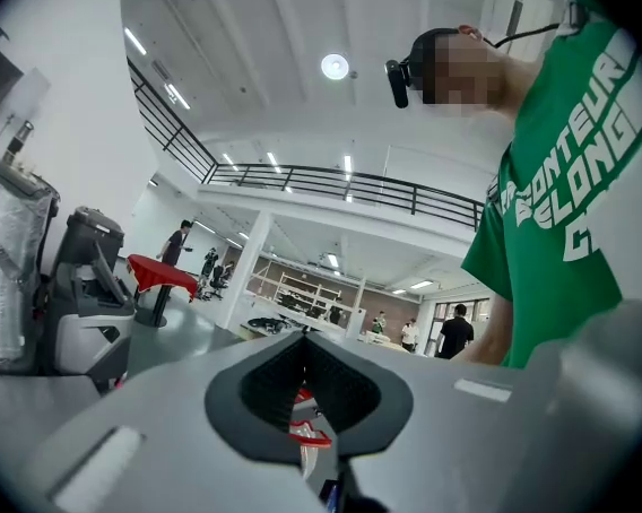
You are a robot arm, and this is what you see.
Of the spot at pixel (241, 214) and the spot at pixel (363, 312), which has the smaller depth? That would be the spot at pixel (241, 214).
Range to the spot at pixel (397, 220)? Estimated at 2.55 m.
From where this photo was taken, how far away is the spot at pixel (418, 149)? That's 3.41 m.
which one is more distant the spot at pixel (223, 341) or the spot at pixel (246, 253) The spot at pixel (246, 253) is more distant.
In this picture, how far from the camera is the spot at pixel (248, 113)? Maybe 4.49 m.
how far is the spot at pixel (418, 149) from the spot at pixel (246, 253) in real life I get 4.47 m.
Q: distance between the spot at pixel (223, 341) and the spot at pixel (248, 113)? They're about 6.73 m apart.
